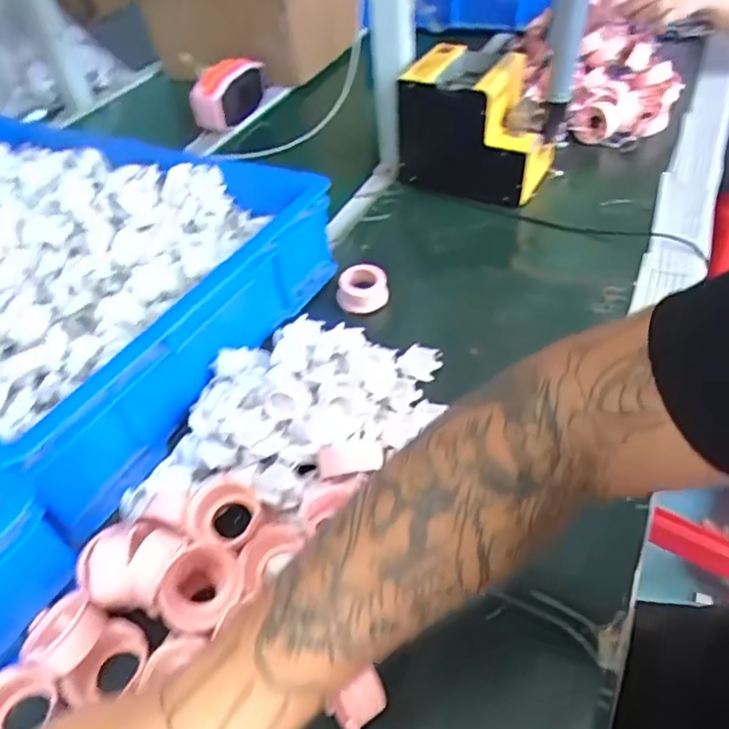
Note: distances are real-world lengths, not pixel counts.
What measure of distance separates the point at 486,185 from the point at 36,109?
94.4 centimetres

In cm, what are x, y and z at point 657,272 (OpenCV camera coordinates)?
(31.3, -9.9, 62.3)

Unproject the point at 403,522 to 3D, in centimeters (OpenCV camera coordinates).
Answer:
(1.9, 7.5, 27.7)

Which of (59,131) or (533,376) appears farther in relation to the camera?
(59,131)

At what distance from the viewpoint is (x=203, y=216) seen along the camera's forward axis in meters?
0.671

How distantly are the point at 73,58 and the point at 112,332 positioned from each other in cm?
93.1

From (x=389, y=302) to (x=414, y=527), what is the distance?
410mm

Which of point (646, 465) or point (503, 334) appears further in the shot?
point (503, 334)

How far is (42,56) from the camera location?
3.666ft

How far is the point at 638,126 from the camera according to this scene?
817 millimetres

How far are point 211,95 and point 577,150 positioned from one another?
0.610 metres

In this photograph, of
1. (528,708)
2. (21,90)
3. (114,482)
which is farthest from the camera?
(21,90)

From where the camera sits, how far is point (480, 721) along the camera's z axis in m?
0.384

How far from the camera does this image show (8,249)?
612 mm

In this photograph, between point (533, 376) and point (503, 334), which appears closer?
point (533, 376)

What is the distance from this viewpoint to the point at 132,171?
68.8cm

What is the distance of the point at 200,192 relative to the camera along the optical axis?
68.6 centimetres

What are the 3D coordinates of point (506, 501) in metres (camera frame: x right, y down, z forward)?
(0.068, 0.066, 0.279)

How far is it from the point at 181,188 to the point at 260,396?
31.5 centimetres

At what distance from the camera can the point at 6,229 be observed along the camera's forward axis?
0.617 m

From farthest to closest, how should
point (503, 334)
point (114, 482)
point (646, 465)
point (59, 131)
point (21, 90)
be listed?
1. point (21, 90)
2. point (59, 131)
3. point (503, 334)
4. point (114, 482)
5. point (646, 465)

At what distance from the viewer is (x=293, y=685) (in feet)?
0.841

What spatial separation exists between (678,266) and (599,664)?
1.409ft
